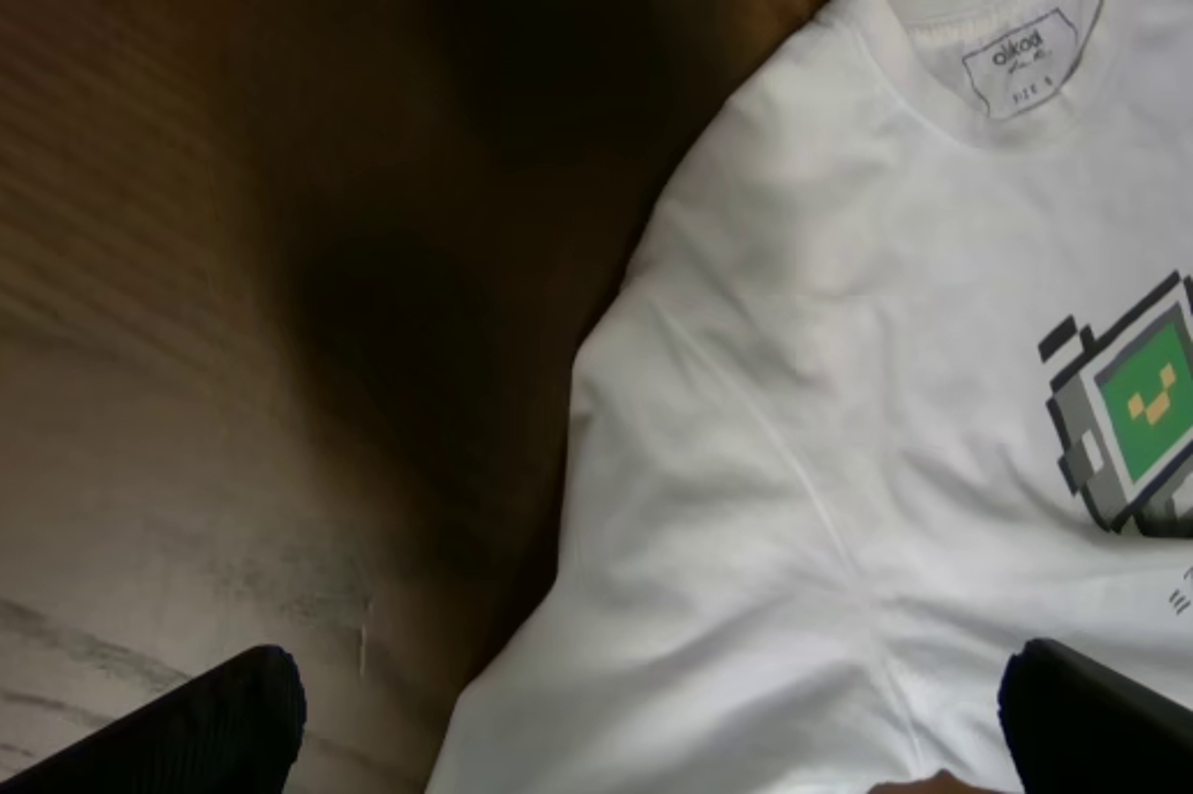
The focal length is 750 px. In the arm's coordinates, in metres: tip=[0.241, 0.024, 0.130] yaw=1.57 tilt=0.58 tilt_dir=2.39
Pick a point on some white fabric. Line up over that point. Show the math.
White fabric: pixel (829, 541)
Going straight down, the gripper lands at: (459, 508)
Error right in the picture ≈ 0.133 m
Error up in the picture ≈ -0.020 m
Picture right, in the arm's axes = (cos(yaw), sin(yaw)) = (cos(1.57), sin(1.57)) = (0.001, 1.000)
Picture up, in the arm's axes = (-sin(yaw), cos(yaw)) = (-1.000, 0.001)
Move = error right · picture right + error up · picture up = 0.133 · (0.001, 1.000) + (-0.020) · (-1.000, 0.001) = (0.020, 0.133) m
New position = tip + move = (0.241, 0.024) + (0.020, 0.133) = (0.261, 0.157) m
Length of the move = √(0.020² + 0.133²) = 0.134 m
Lined up to begin with (within 0.02 m)? 0.134 ≥ 0.02, so no
